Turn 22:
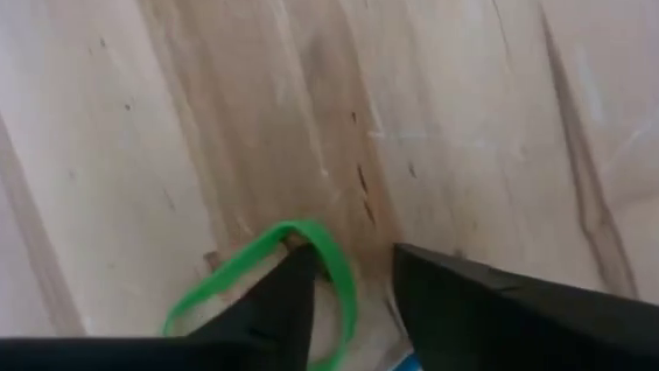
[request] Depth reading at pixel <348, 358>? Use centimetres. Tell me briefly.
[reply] 11.0 centimeters from the camera.
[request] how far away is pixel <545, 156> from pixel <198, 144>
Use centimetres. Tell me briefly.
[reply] My estimate is 9.5 centimeters.
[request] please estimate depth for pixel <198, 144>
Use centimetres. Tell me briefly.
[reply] It's 10.4 centimeters away.
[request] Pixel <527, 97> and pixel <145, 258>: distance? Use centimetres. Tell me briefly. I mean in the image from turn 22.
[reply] The distance is about 11.6 centimeters.
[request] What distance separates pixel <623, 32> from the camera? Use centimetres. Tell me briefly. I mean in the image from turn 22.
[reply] Maybe 10.0 centimeters.
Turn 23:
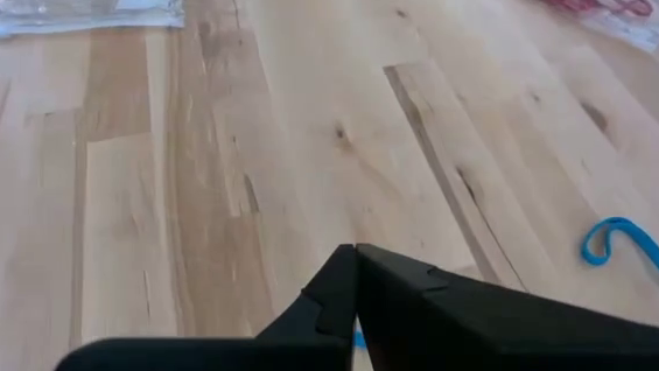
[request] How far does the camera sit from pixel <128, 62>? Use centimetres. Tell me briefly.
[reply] 29.1 centimeters from the camera.
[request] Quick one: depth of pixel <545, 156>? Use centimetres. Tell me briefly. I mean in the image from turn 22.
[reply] It's about 10.3 centimeters away.
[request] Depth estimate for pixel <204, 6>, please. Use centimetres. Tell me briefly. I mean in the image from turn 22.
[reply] About 10.0 centimeters.
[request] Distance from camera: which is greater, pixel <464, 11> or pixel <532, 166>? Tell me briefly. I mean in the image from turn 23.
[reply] The more distant is pixel <464, 11>.
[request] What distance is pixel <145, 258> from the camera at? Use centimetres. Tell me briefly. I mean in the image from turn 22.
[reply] Roughly 10.8 centimeters from the viewpoint.
